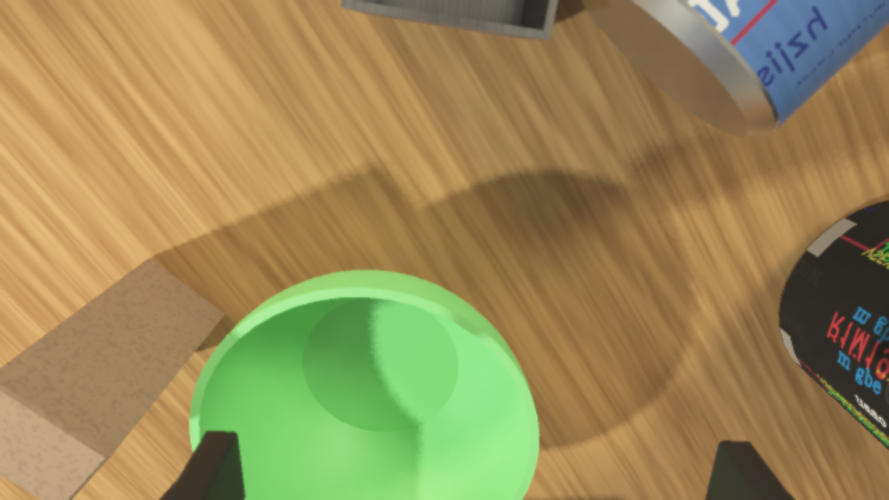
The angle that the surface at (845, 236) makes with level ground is 90°.
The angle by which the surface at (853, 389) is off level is 90°.
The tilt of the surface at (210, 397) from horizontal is 85°.
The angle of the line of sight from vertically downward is 20°.
